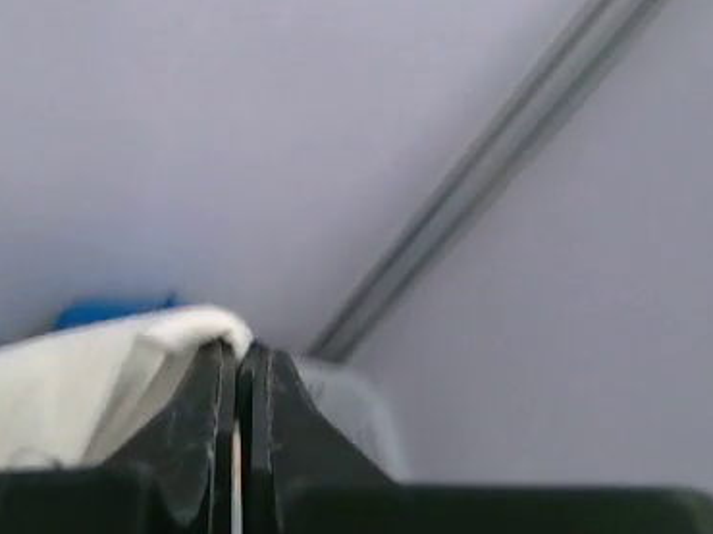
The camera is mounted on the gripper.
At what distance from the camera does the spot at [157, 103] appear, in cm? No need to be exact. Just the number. 50
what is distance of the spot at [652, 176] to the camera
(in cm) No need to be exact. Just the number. 49
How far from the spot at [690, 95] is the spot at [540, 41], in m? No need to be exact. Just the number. 0.11
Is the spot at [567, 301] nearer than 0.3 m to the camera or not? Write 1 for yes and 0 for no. 0
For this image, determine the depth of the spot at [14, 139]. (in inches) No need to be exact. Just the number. 19
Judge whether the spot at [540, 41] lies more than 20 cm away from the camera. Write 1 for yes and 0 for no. 1
